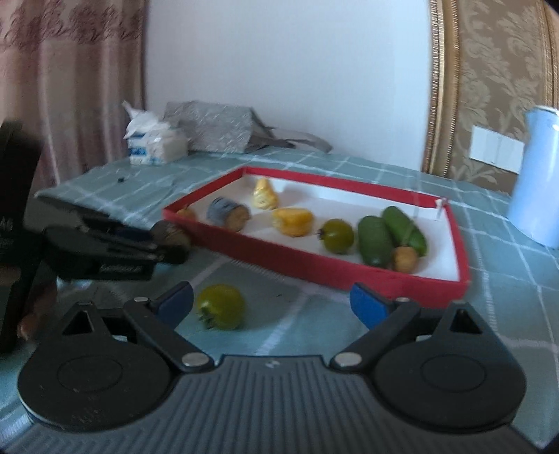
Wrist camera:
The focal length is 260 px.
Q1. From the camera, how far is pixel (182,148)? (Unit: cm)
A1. Depth: 61.3 centimeters.

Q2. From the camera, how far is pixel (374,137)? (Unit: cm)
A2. I'd estimate 73.1 centimeters.

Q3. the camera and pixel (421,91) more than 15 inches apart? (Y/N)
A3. Y

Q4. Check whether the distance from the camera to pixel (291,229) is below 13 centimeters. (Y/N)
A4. N

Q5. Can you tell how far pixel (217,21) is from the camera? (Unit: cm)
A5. It's roughly 79.1 centimeters from the lens.

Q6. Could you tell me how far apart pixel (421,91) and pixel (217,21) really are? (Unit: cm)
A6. Looks like 79.2 centimeters.

